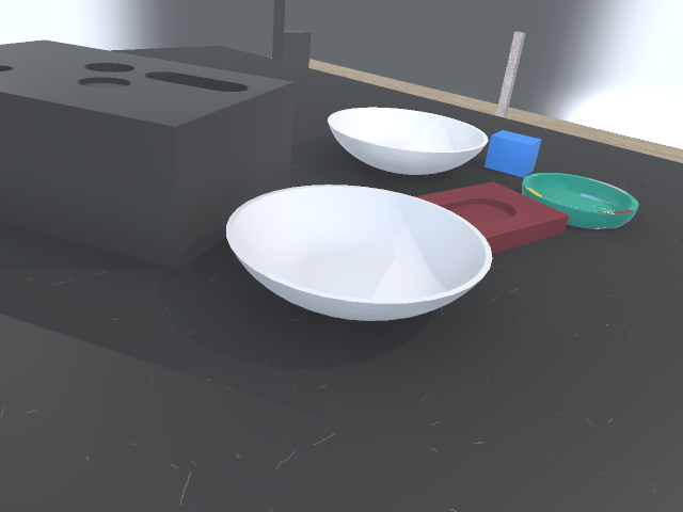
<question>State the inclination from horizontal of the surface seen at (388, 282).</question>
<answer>0°</answer>
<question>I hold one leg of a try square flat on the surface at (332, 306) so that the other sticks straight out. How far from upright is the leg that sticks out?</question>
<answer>56°</answer>
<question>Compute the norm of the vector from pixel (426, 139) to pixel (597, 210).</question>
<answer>6 inches</answer>
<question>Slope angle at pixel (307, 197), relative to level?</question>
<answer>59°</answer>
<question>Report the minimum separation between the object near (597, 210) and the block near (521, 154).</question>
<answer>1 inch</answer>
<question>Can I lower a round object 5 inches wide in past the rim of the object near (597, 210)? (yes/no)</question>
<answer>no</answer>
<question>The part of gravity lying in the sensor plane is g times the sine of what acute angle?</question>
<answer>63°</answer>
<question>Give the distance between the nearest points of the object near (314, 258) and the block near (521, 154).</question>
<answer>7 inches</answer>
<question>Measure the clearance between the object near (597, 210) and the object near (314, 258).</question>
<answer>4 inches</answer>
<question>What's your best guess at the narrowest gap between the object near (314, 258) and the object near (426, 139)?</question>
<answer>3 inches</answer>
